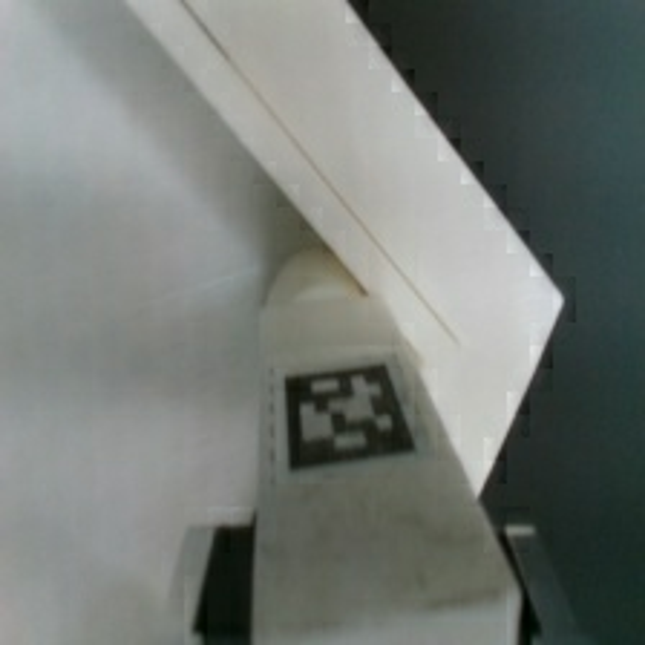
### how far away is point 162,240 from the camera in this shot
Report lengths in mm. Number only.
132

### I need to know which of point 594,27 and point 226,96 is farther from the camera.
point 594,27

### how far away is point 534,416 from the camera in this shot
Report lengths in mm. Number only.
156

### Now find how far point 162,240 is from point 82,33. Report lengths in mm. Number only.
36

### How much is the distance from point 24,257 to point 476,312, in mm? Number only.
125

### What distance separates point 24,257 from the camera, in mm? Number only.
129

